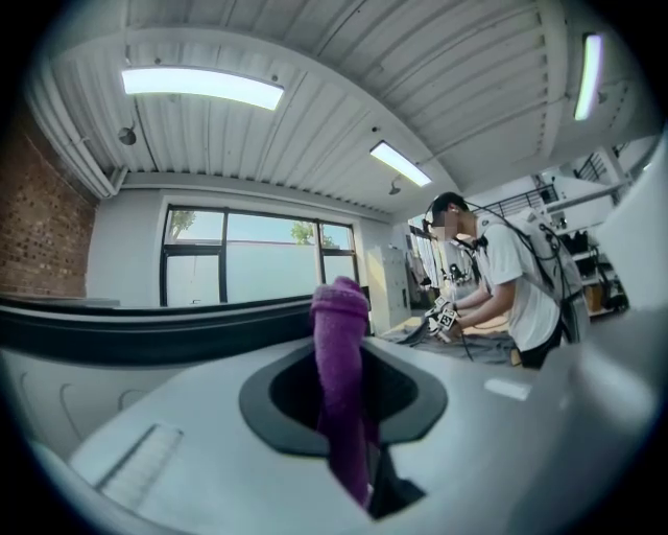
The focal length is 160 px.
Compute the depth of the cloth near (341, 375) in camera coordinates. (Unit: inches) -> 2.8 in.
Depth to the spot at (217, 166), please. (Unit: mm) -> 1531 mm.
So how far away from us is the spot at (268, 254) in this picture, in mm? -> 2317 mm.
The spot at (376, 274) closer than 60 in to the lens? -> No.
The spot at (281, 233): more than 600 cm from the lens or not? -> No.
